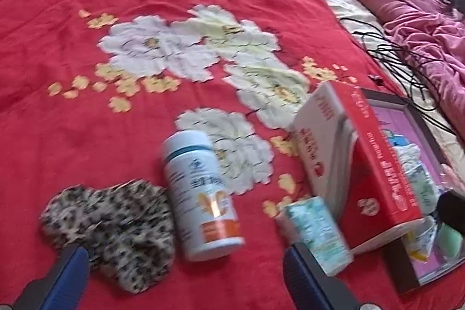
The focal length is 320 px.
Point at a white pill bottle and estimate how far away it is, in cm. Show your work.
Position in the image: (199, 199)
Edges: (169, 203), (226, 186)
Span in pixels = √((226 − 169)² + (203 − 186)²) = 59 px
True span ≈ 5.0 cm
Distance = focal length × true span ÷ span in pixels = 320 × 5.0 ÷ 59 = 27.1 cm
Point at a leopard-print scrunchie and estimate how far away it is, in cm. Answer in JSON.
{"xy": [111, 229], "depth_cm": 23.0}
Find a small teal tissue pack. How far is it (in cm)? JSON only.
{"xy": [318, 234], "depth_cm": 27.1}
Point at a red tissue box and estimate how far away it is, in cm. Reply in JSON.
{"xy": [361, 159], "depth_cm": 27.2}
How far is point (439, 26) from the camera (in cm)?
61.3
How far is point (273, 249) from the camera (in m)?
0.281
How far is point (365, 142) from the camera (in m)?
0.278
